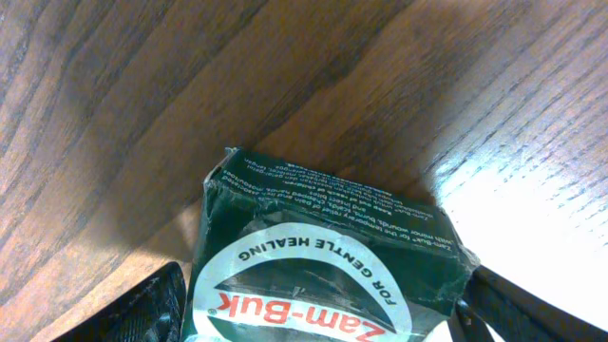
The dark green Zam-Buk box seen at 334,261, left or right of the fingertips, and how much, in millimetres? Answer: right: 8
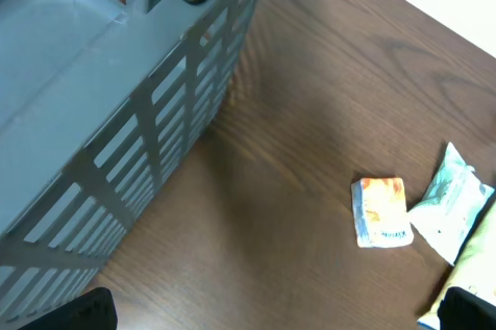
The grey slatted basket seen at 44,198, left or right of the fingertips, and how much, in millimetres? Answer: left: 79
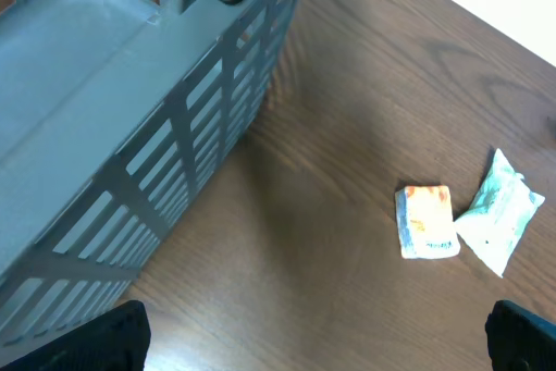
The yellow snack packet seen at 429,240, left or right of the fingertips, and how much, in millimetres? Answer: right: 117
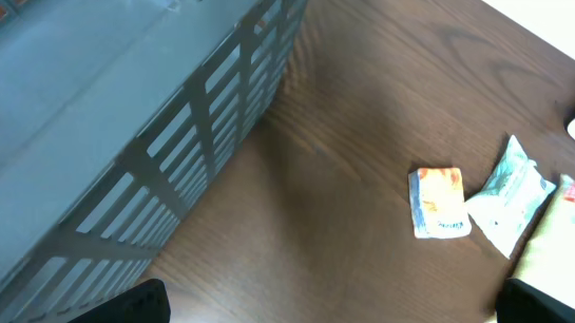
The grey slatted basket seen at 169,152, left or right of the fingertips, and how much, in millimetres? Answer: left: 75
